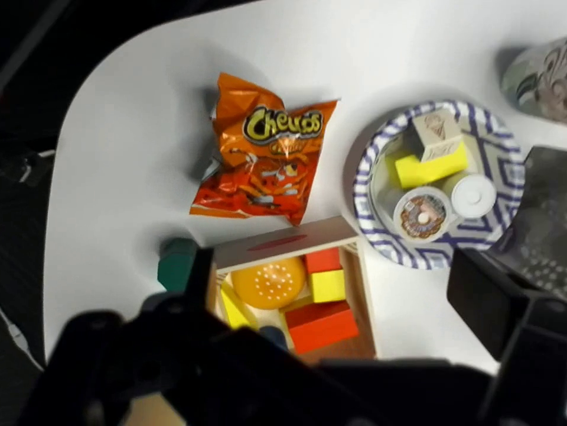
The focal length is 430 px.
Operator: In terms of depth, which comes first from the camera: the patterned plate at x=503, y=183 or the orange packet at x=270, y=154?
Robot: the orange packet
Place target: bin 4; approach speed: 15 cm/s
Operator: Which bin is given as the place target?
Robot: Bin 4
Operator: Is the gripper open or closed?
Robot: The gripper looks open, with its dark fingers spread apart at the bottom of the view.
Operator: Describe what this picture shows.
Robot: A white table seen from above holds an orange snack bag, a wooden box of colourful blocks and a patterned plate with small items on it, with a dark gripper at the bottom.
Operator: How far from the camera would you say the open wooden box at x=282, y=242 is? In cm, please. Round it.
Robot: 39 centimetres
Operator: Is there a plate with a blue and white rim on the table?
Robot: Yes, a plate with a blue and white patterned rim is on the table.
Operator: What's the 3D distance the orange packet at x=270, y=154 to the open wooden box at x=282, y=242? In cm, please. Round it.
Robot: 8 centimetres
